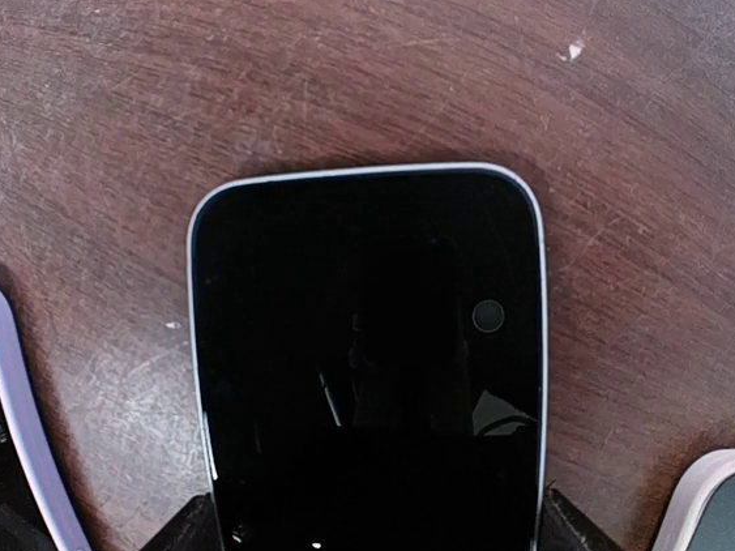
> Checking: how far is the point at (196,68) from my camera right now? Reply in plain English.
Relative to the camera, the point at (196,68) sits at a depth of 91 millimetres.
> the point at (363,289) further than 200 millimetres from cam
(Y/N)
N
> Looking at this photo, what's the depth of the point at (584,388)? Reply in plain English.
The camera is separated from the point at (584,388) by 90 millimetres.
> Give me the depth of the point at (136,522). Reply in plain English.
The point at (136,522) is at a depth of 98 millimetres.
> What's the range from the camera to the point at (422,193)? Reply in plain English.
From where the picture was taken, the point at (422,193) is about 84 millimetres away.
